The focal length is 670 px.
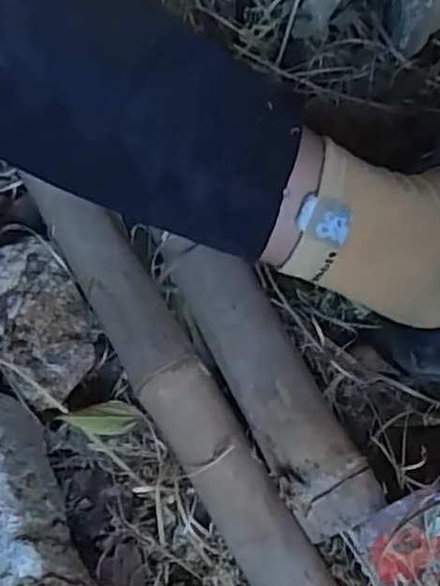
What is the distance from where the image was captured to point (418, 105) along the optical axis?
1.734 feet

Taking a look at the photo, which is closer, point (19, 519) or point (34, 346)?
point (19, 519)

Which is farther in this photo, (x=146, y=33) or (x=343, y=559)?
(x=343, y=559)

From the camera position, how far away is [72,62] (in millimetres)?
346

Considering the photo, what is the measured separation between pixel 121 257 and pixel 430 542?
27.5cm

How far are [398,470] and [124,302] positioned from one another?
0.21 meters

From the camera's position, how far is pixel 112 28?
0.35 meters

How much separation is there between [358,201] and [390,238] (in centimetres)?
2.9

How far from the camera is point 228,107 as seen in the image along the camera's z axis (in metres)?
0.36

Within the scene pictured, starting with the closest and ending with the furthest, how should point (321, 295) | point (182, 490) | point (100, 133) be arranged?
point (100, 133) → point (182, 490) → point (321, 295)

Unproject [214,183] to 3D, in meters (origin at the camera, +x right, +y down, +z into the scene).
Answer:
(-0.002, -0.058, 0.362)

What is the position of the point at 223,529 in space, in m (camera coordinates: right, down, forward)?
(0.002, 0.149, 0.409)

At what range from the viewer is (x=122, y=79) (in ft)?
1.14

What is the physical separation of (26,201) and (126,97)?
19.8cm

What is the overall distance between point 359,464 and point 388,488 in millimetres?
28

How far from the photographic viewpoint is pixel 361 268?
1.293 feet

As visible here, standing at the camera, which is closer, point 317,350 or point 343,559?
point 343,559

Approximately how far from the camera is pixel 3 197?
1.724ft

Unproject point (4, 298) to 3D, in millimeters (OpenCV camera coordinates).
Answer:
(-142, 4, 449)

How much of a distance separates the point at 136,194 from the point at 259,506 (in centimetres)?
20.0

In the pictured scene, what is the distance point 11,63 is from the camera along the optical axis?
34.6 centimetres

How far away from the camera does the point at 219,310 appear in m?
0.43

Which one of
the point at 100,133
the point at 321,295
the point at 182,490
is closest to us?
the point at 100,133
